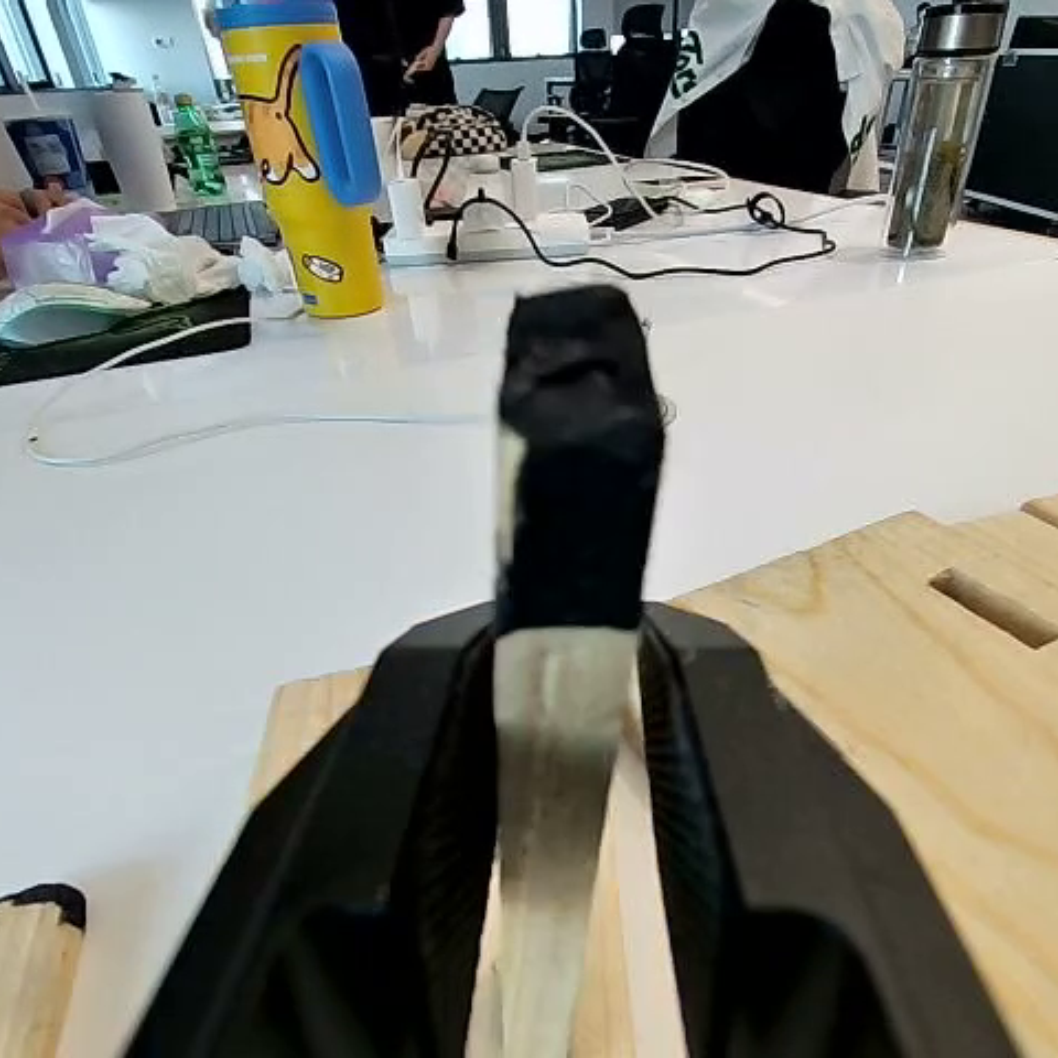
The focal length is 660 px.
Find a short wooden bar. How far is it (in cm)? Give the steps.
Pixel: (560, 752)
Edge pixels: (495, 669), (636, 673)
Size in the image = sqrt((636 - 495)^2 + (673 - 669)^2) = 141 px
Physical size ≈ 1.5 cm
Depth = focal length * physical size / size in the image = 660 * 1.5 / 141 = 7.0 cm
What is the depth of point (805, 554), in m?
0.229
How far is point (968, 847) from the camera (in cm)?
14.2
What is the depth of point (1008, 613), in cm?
20.2
